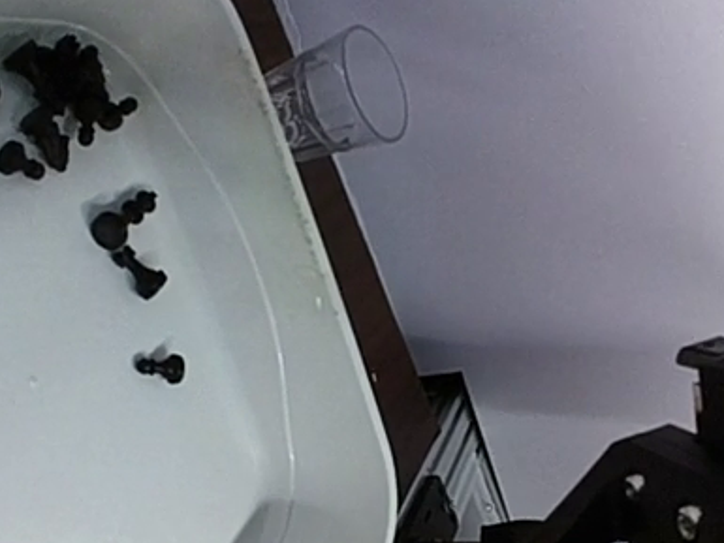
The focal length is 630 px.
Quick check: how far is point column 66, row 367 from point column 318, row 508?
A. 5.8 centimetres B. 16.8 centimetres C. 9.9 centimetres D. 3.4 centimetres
B
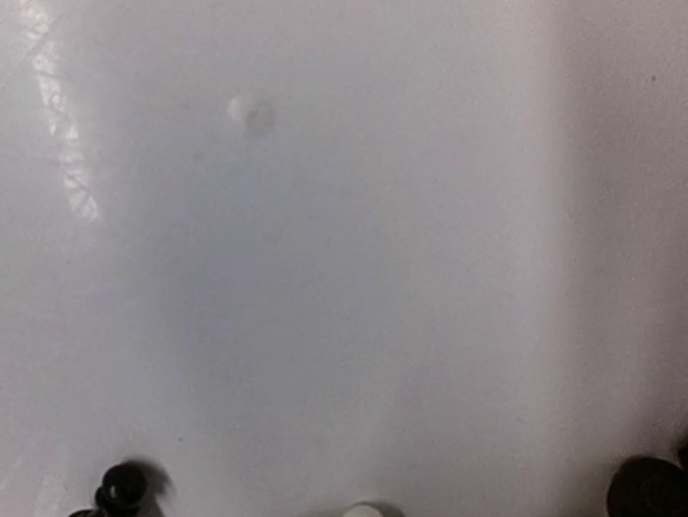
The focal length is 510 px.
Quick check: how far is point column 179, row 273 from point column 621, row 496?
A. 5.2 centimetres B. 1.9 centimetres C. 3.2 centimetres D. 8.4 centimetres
D
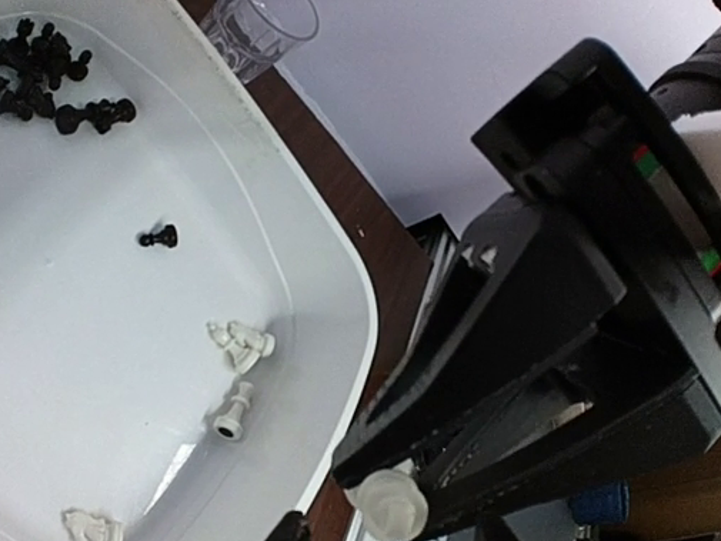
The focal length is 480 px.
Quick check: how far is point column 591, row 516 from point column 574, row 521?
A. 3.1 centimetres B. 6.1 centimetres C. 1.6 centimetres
A
